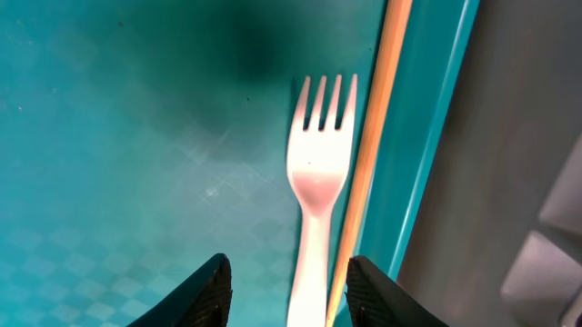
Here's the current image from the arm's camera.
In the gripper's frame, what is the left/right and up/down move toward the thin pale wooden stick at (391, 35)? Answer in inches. 1.4 inches right, 2.7 inches up
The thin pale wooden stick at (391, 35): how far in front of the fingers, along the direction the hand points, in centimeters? 3.9 centimeters
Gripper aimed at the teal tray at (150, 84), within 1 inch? No
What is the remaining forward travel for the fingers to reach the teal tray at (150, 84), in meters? 0.035 meters
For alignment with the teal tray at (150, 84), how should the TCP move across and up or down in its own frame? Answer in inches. 1.9 inches left, 2.1 inches up
